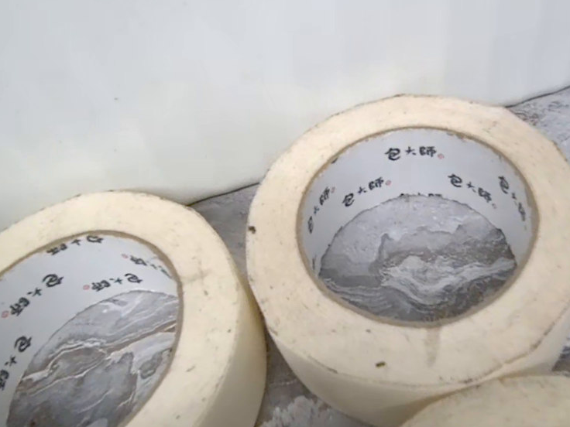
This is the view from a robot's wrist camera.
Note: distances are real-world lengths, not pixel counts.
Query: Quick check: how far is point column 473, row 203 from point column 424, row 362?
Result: 89 millimeters.
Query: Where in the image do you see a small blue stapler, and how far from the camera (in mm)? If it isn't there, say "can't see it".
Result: can't see it
